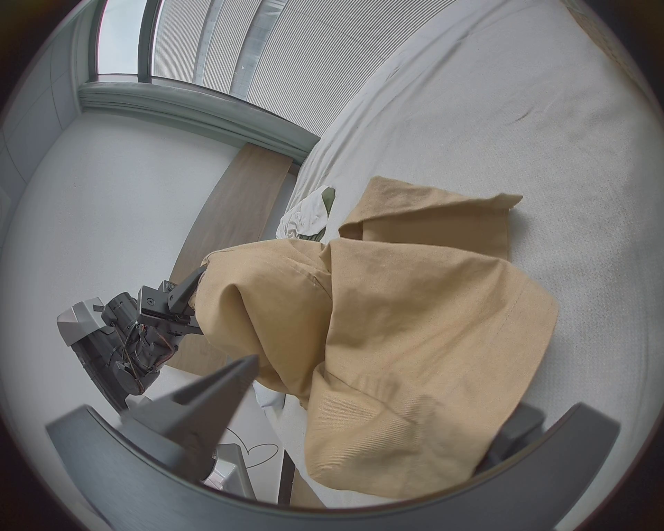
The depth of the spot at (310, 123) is 1.054m.
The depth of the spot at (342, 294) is 0.120m.
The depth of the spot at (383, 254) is 0.113m.
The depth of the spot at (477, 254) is 0.088m.
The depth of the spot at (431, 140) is 0.189m.
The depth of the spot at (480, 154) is 0.125m.
